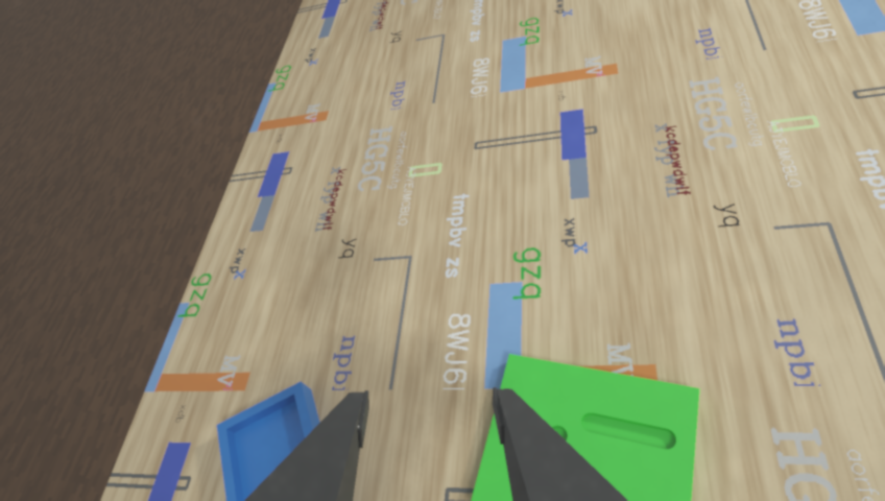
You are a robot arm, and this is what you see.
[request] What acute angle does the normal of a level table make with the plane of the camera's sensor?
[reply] 52°
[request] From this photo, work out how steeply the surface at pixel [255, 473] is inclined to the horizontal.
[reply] 0°
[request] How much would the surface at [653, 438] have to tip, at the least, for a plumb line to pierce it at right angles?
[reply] 0°
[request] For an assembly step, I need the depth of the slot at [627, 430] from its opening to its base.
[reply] 0.4 centimeters
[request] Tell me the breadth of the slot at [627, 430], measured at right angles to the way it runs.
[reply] 1.0 centimeters
